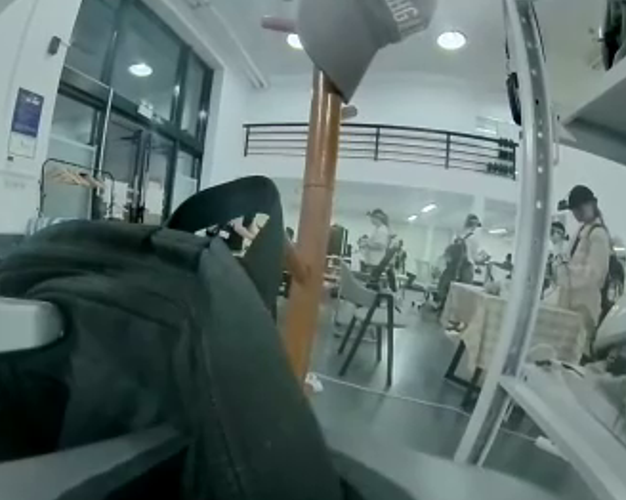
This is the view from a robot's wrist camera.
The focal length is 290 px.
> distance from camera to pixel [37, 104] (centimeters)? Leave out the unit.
187.2
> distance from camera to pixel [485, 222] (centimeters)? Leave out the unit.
523.5
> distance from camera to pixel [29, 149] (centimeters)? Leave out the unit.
187.6
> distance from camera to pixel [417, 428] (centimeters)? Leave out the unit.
143.8
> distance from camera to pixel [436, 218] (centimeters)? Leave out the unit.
544.9
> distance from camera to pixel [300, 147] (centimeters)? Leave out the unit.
590.5
